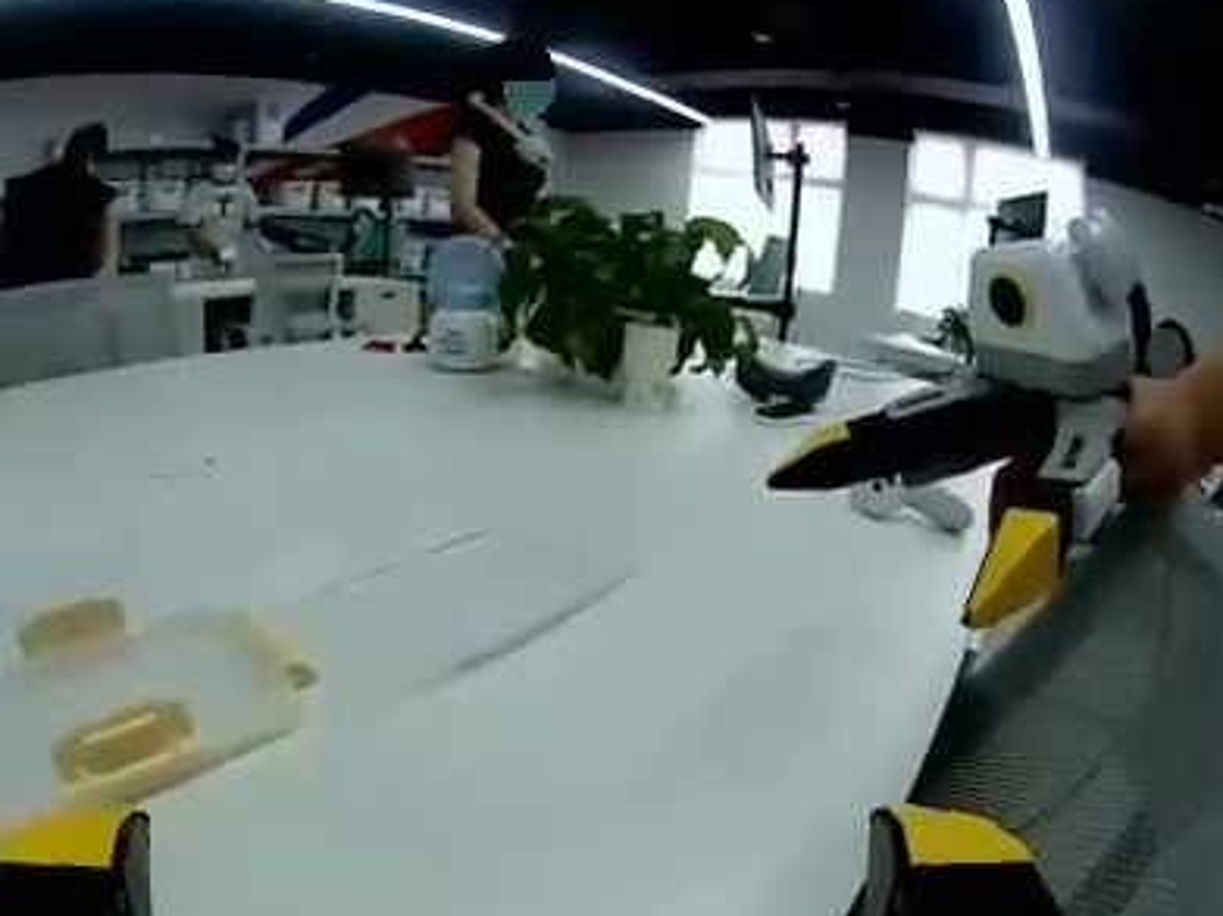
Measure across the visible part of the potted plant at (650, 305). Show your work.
True size ≈ 33.1 cm
Endpoints: (501, 283), (739, 319)
Size in the image = sqrt((739 - 501)^2 + (319 - 283)^2) = 241 px
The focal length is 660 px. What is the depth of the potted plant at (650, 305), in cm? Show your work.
Depth = focal length * true size / size in the image = 660 * 33.1 / 241 = 90.6 cm
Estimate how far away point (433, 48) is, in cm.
461.2
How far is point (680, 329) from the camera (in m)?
0.849
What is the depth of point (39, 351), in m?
1.090
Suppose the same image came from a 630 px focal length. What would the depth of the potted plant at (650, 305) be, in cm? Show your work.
Depth = focal length * true size / size in the image = 630 * 33.1 / 241 = 86.5 cm
